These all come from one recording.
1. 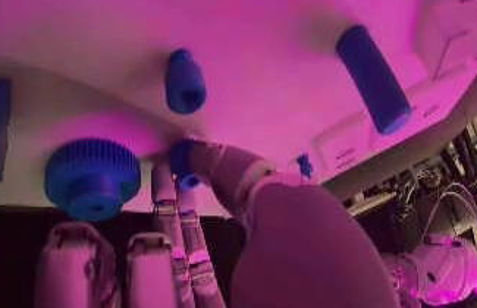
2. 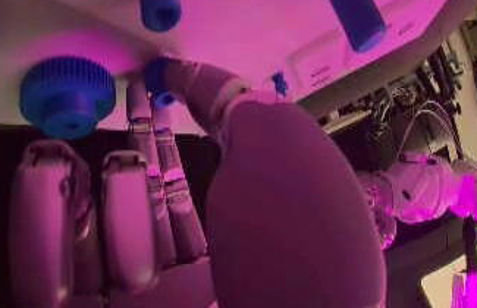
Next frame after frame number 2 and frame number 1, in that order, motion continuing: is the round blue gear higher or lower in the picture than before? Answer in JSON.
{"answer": "lower"}
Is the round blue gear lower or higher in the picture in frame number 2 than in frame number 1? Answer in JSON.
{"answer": "higher"}
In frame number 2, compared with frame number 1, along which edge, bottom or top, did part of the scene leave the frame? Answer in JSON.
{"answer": "top"}
